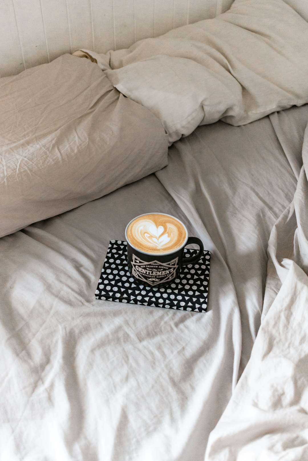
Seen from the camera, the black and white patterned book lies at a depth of 88.4 cm.
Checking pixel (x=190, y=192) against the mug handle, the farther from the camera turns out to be pixel (x=190, y=192).
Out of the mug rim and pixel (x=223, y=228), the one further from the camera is pixel (x=223, y=228).
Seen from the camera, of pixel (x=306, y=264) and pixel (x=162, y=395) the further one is pixel (x=306, y=264).
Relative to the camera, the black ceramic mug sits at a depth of 88.0 cm.
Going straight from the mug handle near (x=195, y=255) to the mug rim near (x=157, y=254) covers 7.6 cm.
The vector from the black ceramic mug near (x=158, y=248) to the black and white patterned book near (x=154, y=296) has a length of 6.9 cm.
